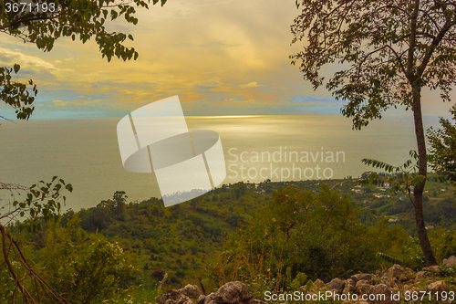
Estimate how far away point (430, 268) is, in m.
4.152
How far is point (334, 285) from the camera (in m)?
3.819
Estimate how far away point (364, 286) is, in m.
3.475
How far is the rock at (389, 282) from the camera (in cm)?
358.9
